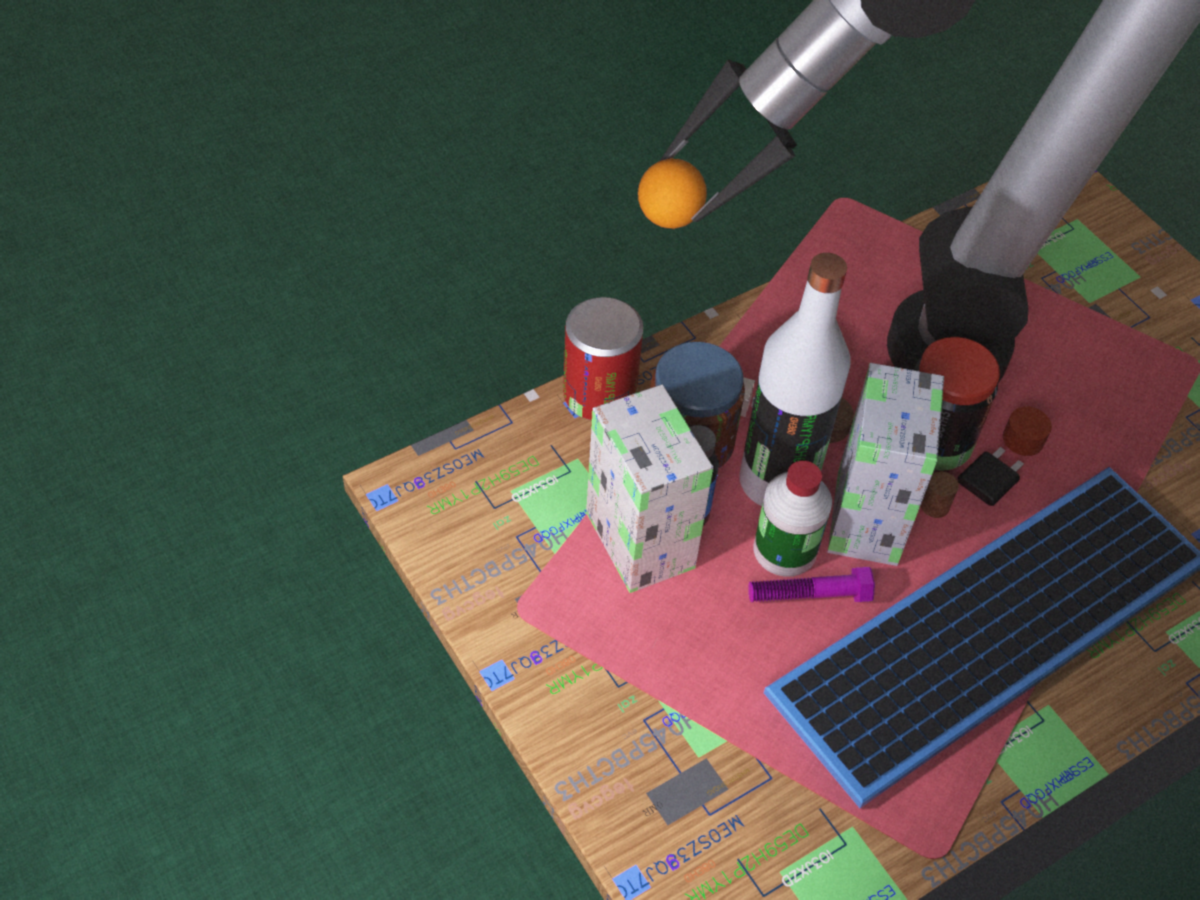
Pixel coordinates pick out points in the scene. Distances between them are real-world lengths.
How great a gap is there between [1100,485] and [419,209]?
1.456 metres

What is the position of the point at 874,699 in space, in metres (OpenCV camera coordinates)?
(0.240, 0.218, 1.330)

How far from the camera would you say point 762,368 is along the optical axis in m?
1.343

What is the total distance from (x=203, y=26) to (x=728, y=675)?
6.597 feet

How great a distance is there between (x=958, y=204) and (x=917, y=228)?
0.214ft

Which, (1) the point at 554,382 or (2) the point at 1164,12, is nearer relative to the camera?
(2) the point at 1164,12

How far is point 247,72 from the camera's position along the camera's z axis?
9.190 ft

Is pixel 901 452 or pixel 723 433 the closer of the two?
pixel 901 452

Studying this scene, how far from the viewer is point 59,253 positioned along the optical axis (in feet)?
8.260

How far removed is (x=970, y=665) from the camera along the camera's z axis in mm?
1352

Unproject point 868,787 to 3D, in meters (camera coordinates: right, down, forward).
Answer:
(0.226, 0.284, 1.282)

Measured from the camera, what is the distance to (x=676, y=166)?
1397mm

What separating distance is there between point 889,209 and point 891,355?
1157 mm

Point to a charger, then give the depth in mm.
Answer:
(990, 477), 1479 mm

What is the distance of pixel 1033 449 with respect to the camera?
150.5 cm

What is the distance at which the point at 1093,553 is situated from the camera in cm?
143.1

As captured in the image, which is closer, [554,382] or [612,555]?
[612,555]

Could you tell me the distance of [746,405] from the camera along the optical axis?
1.512 meters

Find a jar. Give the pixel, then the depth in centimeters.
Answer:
(961,395), 140.3 centimeters
